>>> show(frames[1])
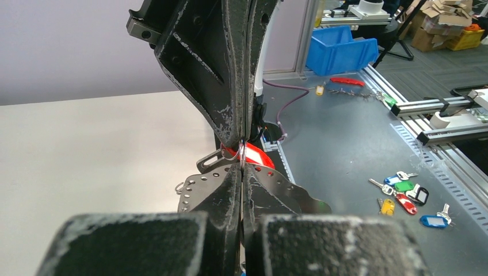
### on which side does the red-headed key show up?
Right.

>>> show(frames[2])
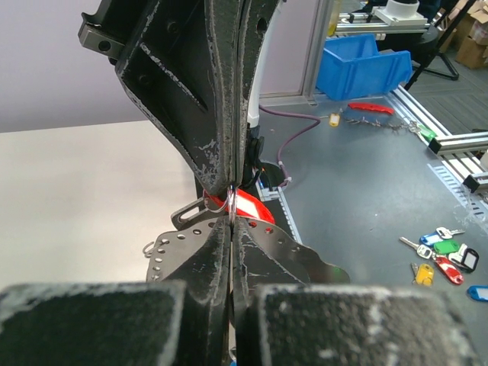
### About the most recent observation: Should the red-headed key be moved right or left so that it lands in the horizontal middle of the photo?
Left.

